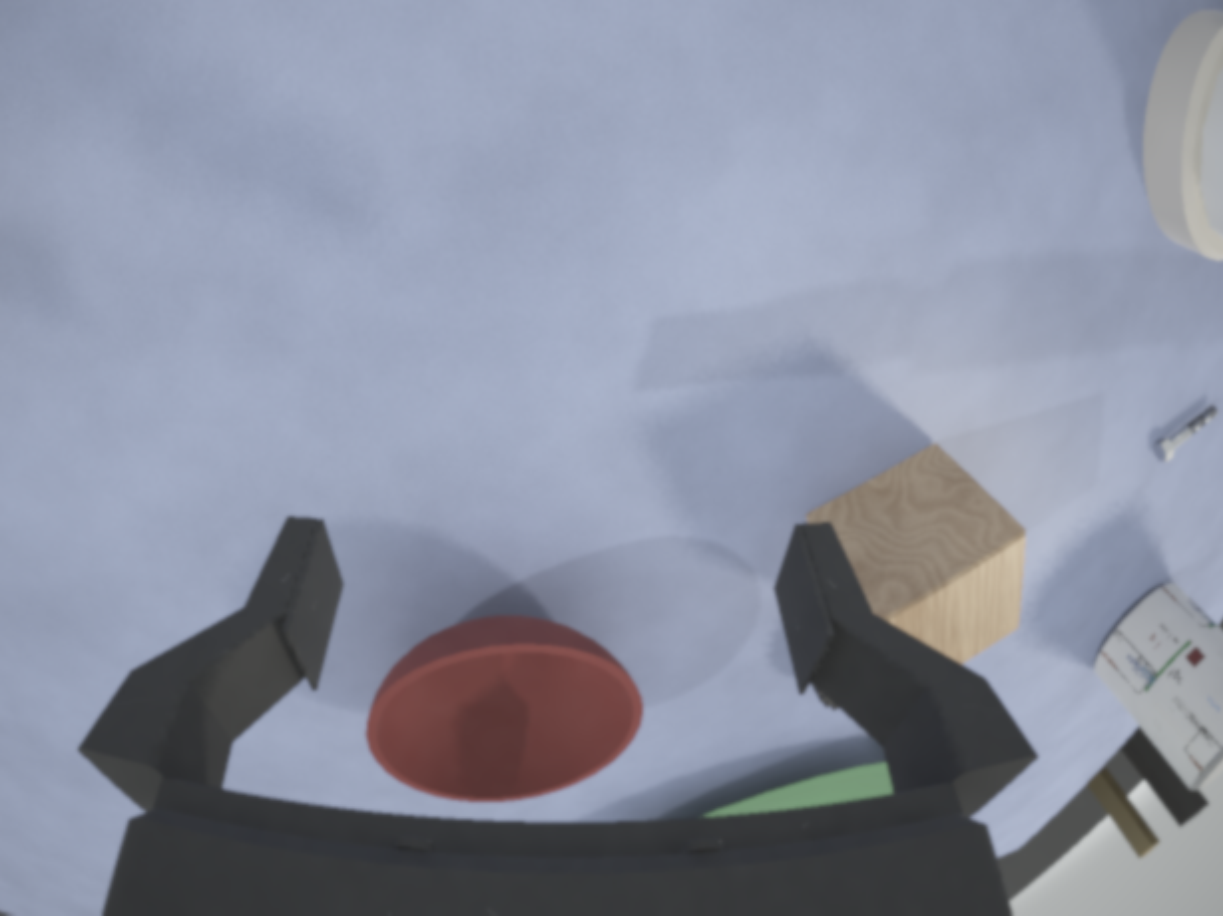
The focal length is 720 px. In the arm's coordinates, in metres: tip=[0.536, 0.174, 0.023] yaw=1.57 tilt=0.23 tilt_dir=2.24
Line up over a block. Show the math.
Block: at (933, 552)
Spot straight below the gripper: (518, 406)
Error right in the image ≈ 0.107 m
Error up in the image ≈ -0.036 m
Image right, in the arm's axes = (cos(yaw), sin(yaw)) = (cos(1.57), sin(1.57)) = (0.001, 1.000)
Image up, in the arm's axes = (-sin(yaw), cos(yaw)) = (-1.000, 0.001)
Move = error right × image right + error up × image up = 0.107 × (0.001, 1.000) + (-0.036) × (-1.000, 0.001) = (0.036, 0.107) m
Goal = tip + move = (0.536, 0.174) + (0.036, 0.107) = (0.572, 0.281) m
Distance to move = √(0.036² + 0.107²) = 0.113 m
Lined up before the move (within 0.02 m)? 0.113 ≥ 0.02, so no
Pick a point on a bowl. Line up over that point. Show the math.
Bowl: at (502, 711)
Spot straight below the gripper: (518, 406)
Error right in the image ≈ -0.010 m
Error up in the image ≈ -0.114 m
Image right, in the arm's axes = (cos(yaw), sin(yaw)) = (cos(1.57), sin(1.57)) = (0.001, 1.000)
Image up, in the arm's axes = (-sin(yaw), cos(yaw)) = (-1.000, 0.001)
Move = error right × image right + error up × image up = -0.010 × (0.001, 1.000) + (-0.114) × (-1.000, 0.001) = (0.114, -0.010) m
Goal = tip + move = (0.536, 0.174) + (0.114, -0.010) = (0.650, 0.164) m
Distance to move = √(0.114² + (-0.010)²) = 0.114 m
Lined up before the move (within 0.02 m)? 0.114 ≥ 0.02, so no
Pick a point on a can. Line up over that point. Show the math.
Can: at (1186, 684)
Spot straight below the gripper: (518, 406)
Error right in the image ≈ 0.334 m
Error up in the image ≈ -0.170 m
Image right, in the arm's axes = (cos(yaw), sin(yaw)) = (cos(1.57), sin(1.57)) = (0.001, 1.000)
Image up, in the arm's axes = (-sin(yaw), cos(yaw)) = (-1.000, 0.001)
Move = error right × image right + error up × image up = 0.334 × (0.001, 1.000) + (-0.170) × (-1.000, 0.001) = (0.170, 0.334) m
Goal = tip + move = (0.536, 0.174) + (0.170, 0.334) = (0.706, 0.508) m
Distance to move = √(0.170² + 0.334²) = 0.375 m
Lined up before the move (within 0.02 m)? 0.375 ≥ 0.02, so no
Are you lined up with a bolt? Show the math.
Bolt: at (1166, 445)
Spot straight below the gripper: (518, 406)
Error right in the image ≈ 0.276 m
Error up in the image ≈ -0.044 m
Image right, in the arm's axes = (cos(yaw), sin(yaw)) = (cos(1.57), sin(1.57)) = (0.001, 1.000)
Image up, in the arm's axes = (-sin(yaw), cos(yaw)) = (-1.000, 0.001)
Move = error right × image right + error up × image up = 0.276 × (0.001, 1.000) + (-0.044) × (-1.000, 0.001) = (0.044, 0.276) m
Goal = tip + move = (0.536, 0.174) + (0.044, 0.276) = (0.580, 0.450) m
Distance to move = √(0.044² + 0.276²) = 0.279 m
Lined up (within 0.02 m)? 0.279 ≥ 0.02, so no
